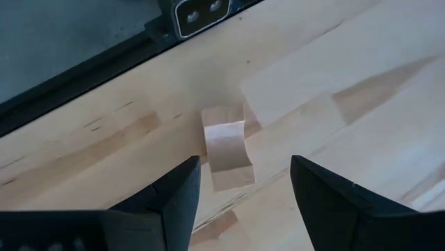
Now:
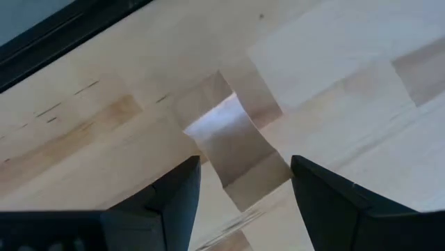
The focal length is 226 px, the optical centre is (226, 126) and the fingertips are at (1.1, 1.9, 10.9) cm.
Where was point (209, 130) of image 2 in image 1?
[216, 137]
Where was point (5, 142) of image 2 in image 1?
[58, 145]
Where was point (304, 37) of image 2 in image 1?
[276, 77]
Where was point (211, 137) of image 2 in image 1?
[215, 143]
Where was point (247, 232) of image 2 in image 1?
[236, 211]
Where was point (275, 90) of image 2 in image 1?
[257, 112]
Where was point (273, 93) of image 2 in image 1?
[256, 114]
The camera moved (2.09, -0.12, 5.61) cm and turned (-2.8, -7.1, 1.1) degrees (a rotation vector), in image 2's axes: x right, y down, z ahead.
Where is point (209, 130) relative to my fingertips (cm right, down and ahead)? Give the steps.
In image 1: (216, 137)
Lens distortion: small
With the camera's turn undone = (216, 137) rotated by (2.8, 7.1, -1.1) degrees = (244, 126)
Parallax in x = 244 - 209 = 35 px
Pixels from centre = 244 - 226 = 18 px
Depth = (focal length · move right - pixels from centre · move ahead) / parallax = (226 · 2.09 - 18 · 5.61) / 35 = (472.34 - 100.98) / 35 = 371.36 / 35 = 10.6 cm
Right of the camera = (x - centre x) · depth / focal length = (209 - 226) · 10.6 / 226 = -0.8 cm
Down from the camera = (y - centre y) · depth / focal length = (130 - 126) · 10.6 / 226 = 0.2 cm
Offset = (right, down, depth) - fingertips = (-0.8, 0.2, 10.6) - (1.1, 1.9, 10.9) = (-1.9, -1.7, -0.3) cm
Between the fingers? maybe
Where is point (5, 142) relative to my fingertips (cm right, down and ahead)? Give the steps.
In image 1: (58, 145)
Lens distortion: small
With the camera's turn undone = (58, 145) rotated by (2.8, 7.1, -1.1) degrees = (99, 136)
Parallax in x = 99 - 5 = 94 px
Pixels from centre = 99 - 226 = -127 px
Depth = (focal length · move right - pixels from centre · move ahead) / parallax = (226 · 2.09 - (-127) · 5.61) / 94 = (472.34 - (-712.47)) / 94 = 1184.81 / 94 = 12.6 cm
Right of the camera ≈ -12.5 cm
Down from the camera ≈ 0.9 cm
Offset = (right, down, depth) - fingertips = (-12.5, 0.9, 12.6) - (1.1, 1.9, 10.9) = (-13.6, -1.0, 1.7) cm
Between the fingers? no
